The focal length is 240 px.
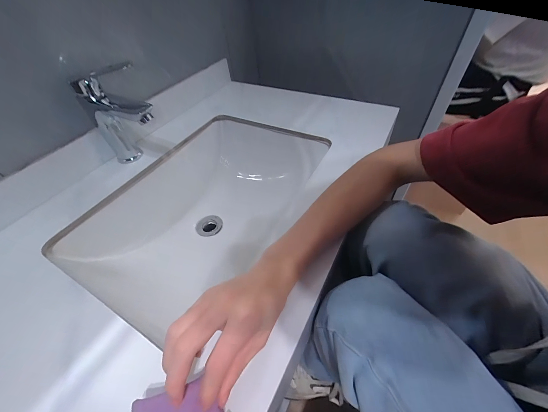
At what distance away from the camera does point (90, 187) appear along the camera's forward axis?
42.2cm

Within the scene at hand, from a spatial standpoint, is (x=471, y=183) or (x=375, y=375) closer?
(x=375, y=375)

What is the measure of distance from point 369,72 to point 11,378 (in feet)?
2.892

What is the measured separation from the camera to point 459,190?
0.291m

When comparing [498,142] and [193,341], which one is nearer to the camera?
[193,341]

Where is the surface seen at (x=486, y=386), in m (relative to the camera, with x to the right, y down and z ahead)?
(0.212, 0.180, 0.235)

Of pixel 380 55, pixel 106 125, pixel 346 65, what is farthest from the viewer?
pixel 380 55

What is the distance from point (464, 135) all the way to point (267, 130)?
0.376m

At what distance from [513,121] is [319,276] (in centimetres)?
25.5

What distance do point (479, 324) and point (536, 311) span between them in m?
0.081

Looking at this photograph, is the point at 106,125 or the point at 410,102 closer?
the point at 106,125

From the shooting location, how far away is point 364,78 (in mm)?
683

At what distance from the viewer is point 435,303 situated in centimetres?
29.2

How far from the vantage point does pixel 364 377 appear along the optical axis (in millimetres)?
241

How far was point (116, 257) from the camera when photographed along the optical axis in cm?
43.4

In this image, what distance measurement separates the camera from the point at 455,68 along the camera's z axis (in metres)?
0.535

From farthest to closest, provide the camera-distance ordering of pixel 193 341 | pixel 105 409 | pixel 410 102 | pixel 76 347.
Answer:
pixel 410 102
pixel 76 347
pixel 105 409
pixel 193 341

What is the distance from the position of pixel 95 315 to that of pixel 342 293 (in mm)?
291

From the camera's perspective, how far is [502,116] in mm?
237

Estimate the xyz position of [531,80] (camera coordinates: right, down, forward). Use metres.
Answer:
(0.942, -0.460, 0.863)

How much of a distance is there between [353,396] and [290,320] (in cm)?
9.9

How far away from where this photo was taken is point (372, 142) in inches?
25.93

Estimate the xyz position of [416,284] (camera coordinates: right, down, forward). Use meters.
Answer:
(0.173, 0.095, 0.286)
